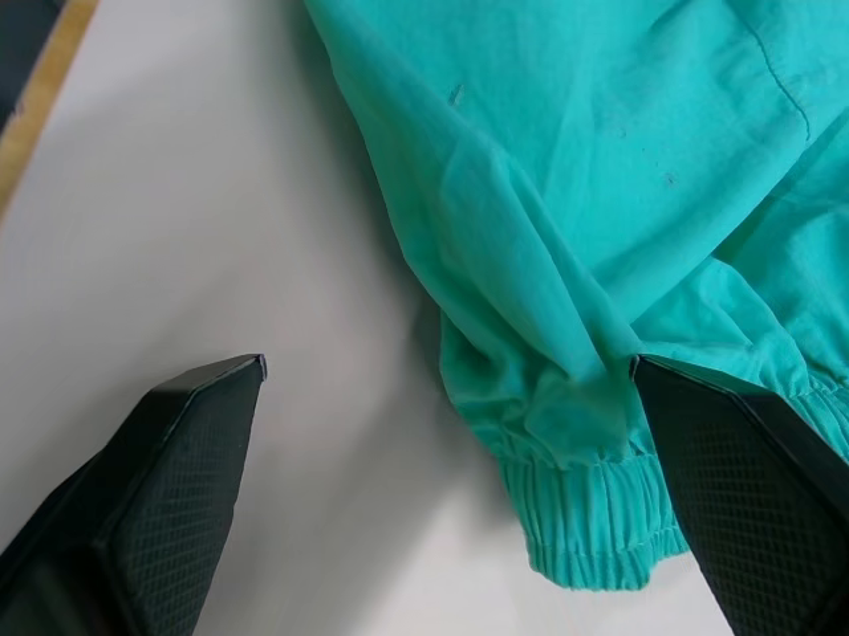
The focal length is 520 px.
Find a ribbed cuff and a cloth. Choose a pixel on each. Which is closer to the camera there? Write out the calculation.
Ribbed cuff: pixel (600, 524), depth ≈ 10.8 cm
Cloth: pixel (614, 184), depth ≈ 12.8 cm
Compare the depths: 10.8 < 12.8
Answer: ribbed cuff
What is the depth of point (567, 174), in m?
0.120
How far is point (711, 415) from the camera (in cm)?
7.6
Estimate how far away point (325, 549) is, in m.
0.108
